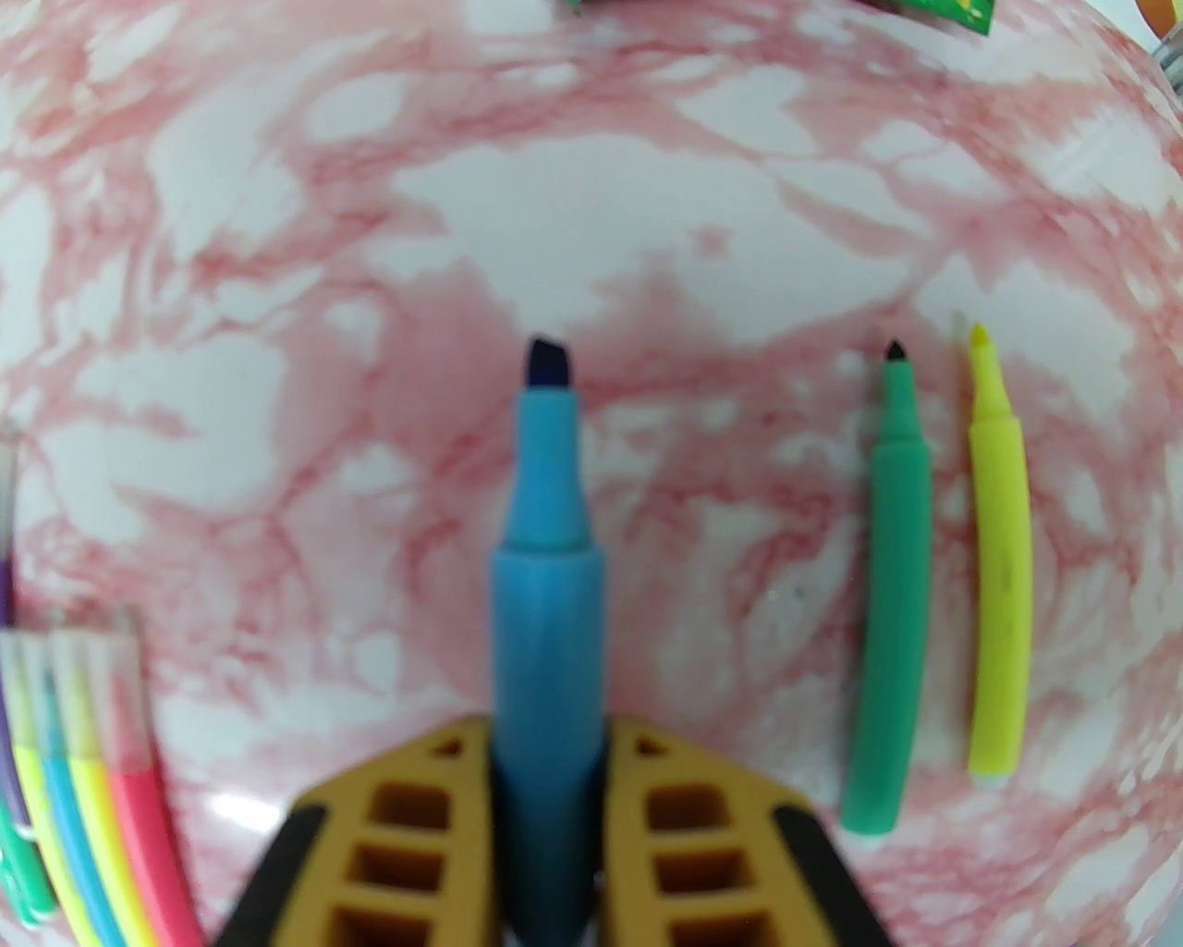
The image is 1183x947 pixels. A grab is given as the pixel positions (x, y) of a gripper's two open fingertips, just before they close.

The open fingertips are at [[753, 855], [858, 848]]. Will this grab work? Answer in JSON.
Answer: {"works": false, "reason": "slips"}

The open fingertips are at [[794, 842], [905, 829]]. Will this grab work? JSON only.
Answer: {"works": false, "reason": "slips"}

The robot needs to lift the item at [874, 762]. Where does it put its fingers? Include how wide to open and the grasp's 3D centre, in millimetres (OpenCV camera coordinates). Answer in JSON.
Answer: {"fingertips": [[823, 596], [945, 586]], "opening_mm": 35, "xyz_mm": [77, 33, 123]}

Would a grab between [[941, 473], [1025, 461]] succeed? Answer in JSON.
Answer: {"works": true}

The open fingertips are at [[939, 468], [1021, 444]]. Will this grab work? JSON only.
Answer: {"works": true}

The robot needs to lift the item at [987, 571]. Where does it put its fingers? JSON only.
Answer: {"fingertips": [[941, 608], [1035, 634]]}

